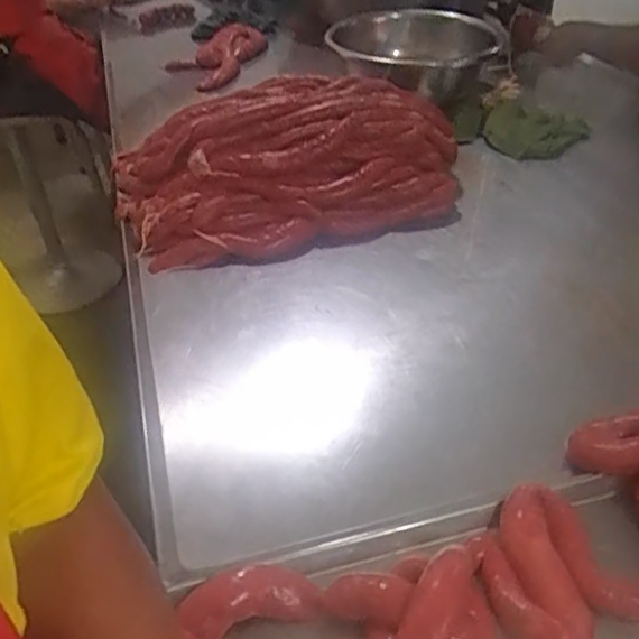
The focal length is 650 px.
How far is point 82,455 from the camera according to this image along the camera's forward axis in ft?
1.212

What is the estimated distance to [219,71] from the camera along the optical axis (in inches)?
51.96

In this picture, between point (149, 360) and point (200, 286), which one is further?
point (200, 286)

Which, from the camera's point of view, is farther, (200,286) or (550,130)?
(550,130)

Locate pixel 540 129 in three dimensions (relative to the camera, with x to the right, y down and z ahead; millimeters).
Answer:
(338, -290, 985)

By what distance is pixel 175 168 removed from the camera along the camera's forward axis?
91.0 cm

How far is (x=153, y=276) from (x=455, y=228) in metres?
0.415

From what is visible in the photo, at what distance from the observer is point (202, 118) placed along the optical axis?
950 millimetres

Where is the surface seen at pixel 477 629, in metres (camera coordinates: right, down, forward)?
(0.113, 0.222, 0.463)

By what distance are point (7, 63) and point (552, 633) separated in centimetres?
157.1

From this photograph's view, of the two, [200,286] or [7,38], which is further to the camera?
[7,38]

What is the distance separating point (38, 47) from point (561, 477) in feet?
4.825

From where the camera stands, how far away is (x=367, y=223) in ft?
2.880

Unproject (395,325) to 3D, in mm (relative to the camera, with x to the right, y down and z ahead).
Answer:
(87, 7, 746)

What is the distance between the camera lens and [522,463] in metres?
0.600

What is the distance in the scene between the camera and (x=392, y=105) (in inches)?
35.35

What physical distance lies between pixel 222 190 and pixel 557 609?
633mm

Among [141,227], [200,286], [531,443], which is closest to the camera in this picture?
[531,443]

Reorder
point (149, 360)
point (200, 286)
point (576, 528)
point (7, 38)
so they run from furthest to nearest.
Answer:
1. point (7, 38)
2. point (200, 286)
3. point (149, 360)
4. point (576, 528)

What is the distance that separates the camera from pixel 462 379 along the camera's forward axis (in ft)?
2.262

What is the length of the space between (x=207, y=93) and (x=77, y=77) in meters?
0.397

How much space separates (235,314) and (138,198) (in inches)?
10.66

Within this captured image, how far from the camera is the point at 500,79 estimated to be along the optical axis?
1.116m
